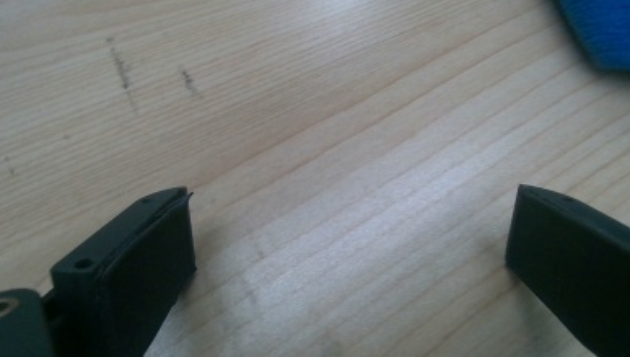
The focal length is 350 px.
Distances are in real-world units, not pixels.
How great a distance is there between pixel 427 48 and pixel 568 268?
95mm

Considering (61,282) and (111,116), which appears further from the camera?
(111,116)

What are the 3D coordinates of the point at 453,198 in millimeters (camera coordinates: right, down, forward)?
(42, 6, 107)

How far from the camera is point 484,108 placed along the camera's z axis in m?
0.122

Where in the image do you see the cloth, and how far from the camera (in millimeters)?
(611, 26), 126 millimeters

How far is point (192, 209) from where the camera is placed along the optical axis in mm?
106

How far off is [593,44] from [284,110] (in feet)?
0.379

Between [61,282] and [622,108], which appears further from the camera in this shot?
[622,108]

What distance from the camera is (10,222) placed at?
0.342ft

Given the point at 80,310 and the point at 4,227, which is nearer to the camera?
the point at 80,310

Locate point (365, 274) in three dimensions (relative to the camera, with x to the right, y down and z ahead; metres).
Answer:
(0.014, 0.027, 0.097)

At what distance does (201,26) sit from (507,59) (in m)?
0.120

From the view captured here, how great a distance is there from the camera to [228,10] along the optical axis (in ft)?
0.478

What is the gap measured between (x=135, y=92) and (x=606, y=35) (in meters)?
0.170

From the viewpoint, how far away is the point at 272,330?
9.1 centimetres

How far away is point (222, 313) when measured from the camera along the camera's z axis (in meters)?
0.093

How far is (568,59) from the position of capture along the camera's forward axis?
13.3 cm

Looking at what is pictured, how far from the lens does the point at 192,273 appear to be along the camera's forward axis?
0.095 meters
